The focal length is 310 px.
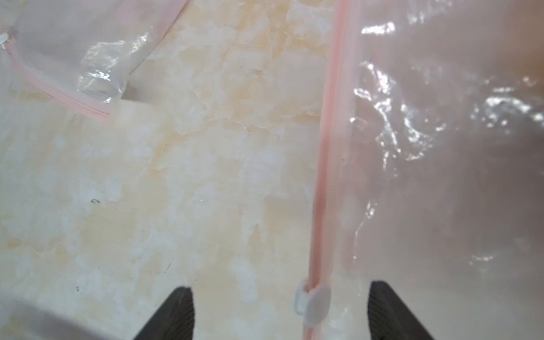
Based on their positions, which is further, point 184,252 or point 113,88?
point 113,88

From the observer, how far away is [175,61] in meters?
0.26

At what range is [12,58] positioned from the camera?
0.32m

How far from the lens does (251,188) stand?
8.41 inches

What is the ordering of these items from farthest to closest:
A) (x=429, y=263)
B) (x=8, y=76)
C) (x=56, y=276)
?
1. (x=8, y=76)
2. (x=56, y=276)
3. (x=429, y=263)

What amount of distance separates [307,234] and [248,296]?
5.0 cm

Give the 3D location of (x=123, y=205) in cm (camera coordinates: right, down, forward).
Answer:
(-11.4, 2.4, 24.4)

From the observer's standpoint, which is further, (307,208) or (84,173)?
(84,173)

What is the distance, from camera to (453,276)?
166 mm

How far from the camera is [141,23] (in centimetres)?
28.2

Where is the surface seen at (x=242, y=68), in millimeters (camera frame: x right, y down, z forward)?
(-23, -76, 237)

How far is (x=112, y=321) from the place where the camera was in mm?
226

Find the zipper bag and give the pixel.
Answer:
(445, 78)

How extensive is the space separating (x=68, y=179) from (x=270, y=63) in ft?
0.64

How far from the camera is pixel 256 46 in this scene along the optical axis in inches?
9.33

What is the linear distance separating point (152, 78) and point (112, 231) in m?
0.12

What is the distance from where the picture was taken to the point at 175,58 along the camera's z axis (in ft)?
0.85

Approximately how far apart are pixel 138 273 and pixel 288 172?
125 mm
